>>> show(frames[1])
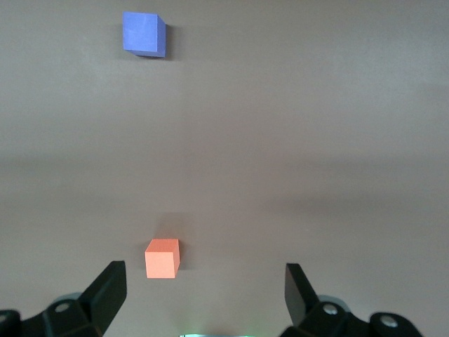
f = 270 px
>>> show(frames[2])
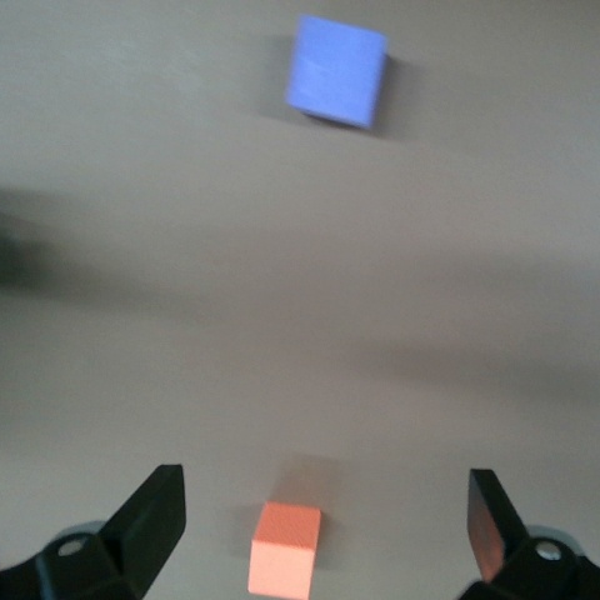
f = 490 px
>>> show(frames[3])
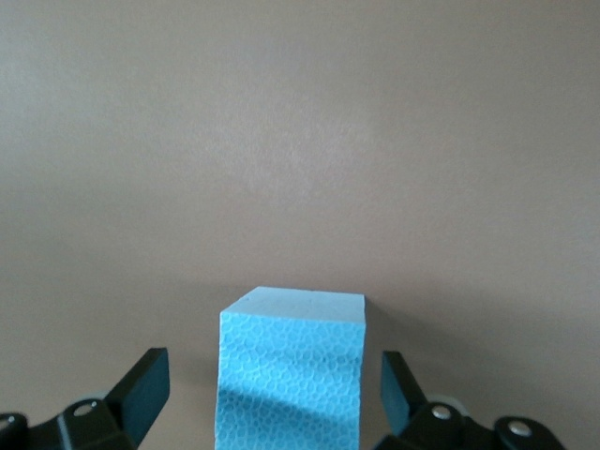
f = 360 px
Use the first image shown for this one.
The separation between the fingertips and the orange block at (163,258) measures 441 mm.
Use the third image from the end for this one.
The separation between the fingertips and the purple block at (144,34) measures 435 mm.
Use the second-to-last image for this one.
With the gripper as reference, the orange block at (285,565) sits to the left.
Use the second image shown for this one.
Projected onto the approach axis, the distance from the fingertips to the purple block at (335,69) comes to 200 mm.
